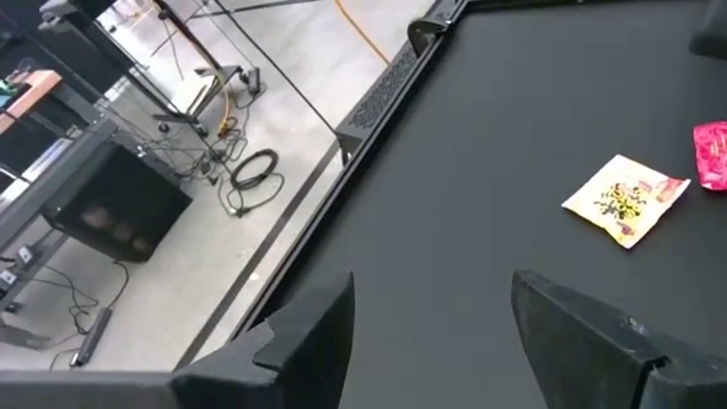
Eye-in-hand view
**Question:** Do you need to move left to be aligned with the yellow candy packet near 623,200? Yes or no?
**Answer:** No

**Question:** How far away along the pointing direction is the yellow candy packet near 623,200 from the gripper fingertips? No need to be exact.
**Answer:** 26 cm

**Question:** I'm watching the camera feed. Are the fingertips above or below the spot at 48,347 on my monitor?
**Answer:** Above

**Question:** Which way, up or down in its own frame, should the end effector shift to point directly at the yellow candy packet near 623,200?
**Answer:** Down

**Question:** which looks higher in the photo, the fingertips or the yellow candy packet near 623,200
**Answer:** The yellow candy packet near 623,200

